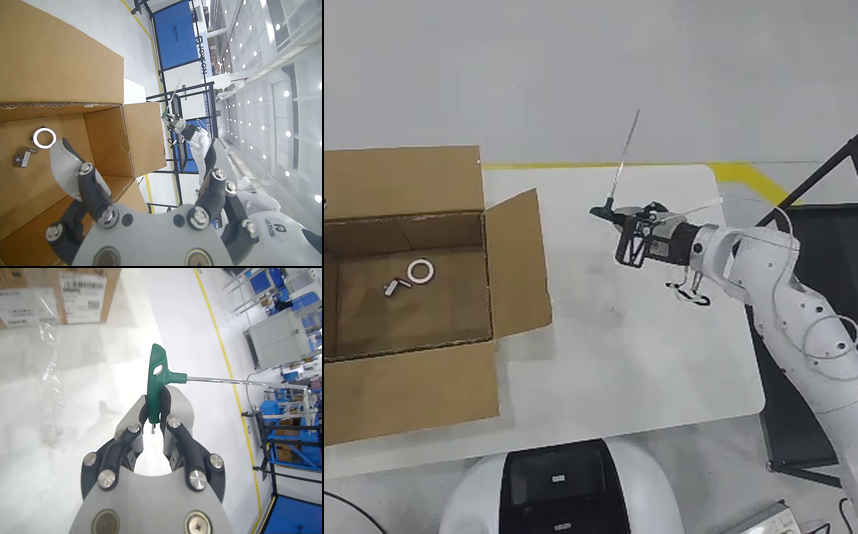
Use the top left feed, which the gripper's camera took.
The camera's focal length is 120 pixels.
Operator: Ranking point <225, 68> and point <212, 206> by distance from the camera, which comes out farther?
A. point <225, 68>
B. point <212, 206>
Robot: A
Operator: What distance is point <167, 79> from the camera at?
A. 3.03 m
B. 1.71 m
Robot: A
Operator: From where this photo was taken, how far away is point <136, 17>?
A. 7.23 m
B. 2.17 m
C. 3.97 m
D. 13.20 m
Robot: B
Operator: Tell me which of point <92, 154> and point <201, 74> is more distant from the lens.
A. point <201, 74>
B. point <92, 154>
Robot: A
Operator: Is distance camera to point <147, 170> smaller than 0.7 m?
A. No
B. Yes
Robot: B
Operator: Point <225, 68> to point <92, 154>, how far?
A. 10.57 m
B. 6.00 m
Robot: B
